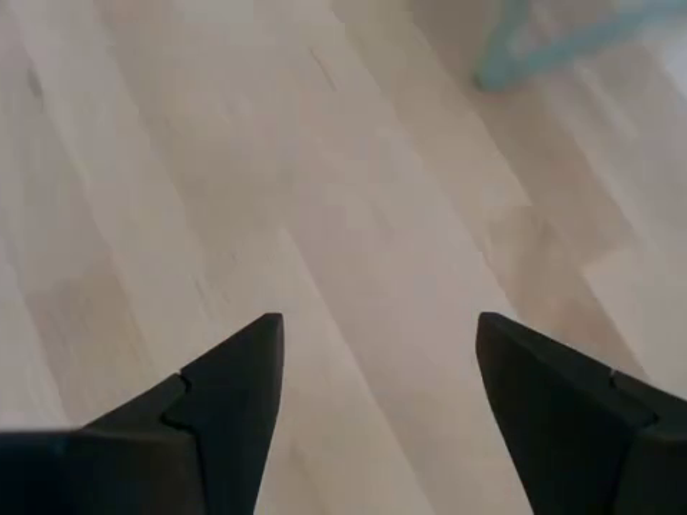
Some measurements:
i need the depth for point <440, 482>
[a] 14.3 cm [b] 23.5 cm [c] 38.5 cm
[b]
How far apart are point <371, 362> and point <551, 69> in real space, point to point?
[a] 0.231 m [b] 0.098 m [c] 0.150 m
[a]
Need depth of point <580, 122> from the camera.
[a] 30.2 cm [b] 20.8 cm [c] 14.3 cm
[a]
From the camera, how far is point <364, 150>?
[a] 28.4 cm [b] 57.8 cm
[a]
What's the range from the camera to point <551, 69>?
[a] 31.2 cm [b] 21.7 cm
[a]
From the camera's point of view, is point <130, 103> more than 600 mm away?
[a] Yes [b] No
[b]
